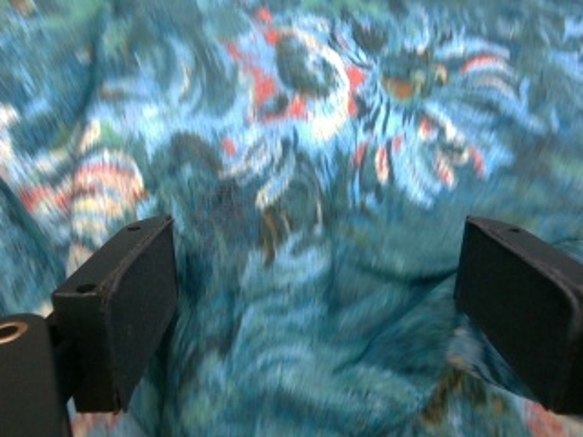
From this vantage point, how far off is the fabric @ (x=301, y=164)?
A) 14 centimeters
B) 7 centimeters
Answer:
A
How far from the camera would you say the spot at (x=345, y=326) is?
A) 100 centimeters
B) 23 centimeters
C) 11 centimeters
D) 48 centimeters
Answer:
C
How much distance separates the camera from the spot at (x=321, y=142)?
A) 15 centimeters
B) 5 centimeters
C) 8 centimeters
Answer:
A
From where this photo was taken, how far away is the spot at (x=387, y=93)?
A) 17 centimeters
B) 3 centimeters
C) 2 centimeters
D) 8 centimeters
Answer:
A
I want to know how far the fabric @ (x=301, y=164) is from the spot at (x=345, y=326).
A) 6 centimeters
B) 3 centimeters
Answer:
A
